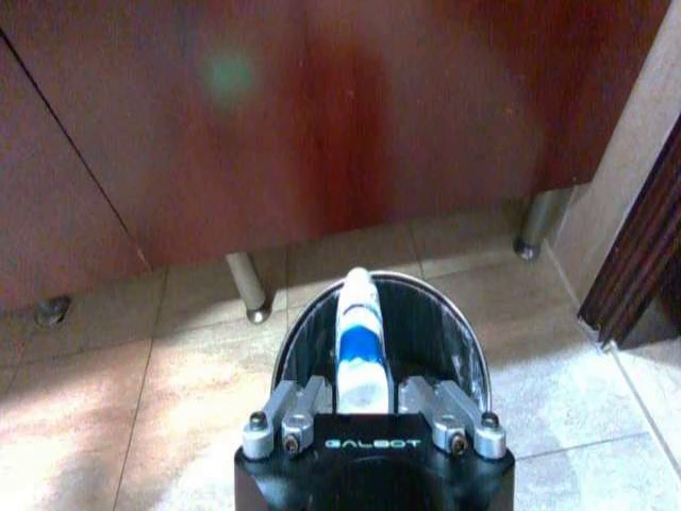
* **pixel of the tiled floor:** (160, 405)
* **pixel (298, 146) depth from viewpoint:** 0.488 meters
* **straight-line distance pixel (397, 129) to pixel (418, 158):** 0.055 meters
